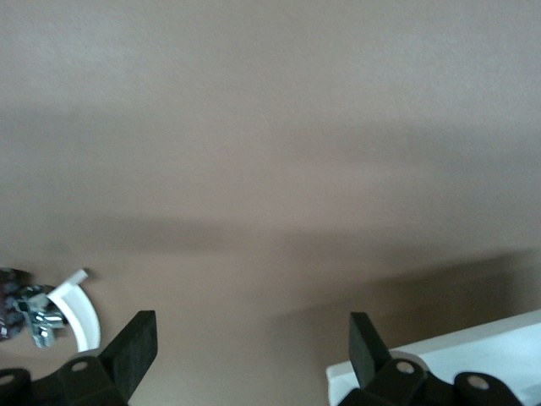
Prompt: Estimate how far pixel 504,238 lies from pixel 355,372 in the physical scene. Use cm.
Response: 24.4 centimetres.

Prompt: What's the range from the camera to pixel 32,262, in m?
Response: 0.299 metres.

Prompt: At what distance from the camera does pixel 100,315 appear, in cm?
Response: 31.9 centimetres.

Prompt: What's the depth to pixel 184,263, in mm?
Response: 302 millimetres.

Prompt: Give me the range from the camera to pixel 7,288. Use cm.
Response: 28.9 centimetres.

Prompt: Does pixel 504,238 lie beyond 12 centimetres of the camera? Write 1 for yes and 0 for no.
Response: 1

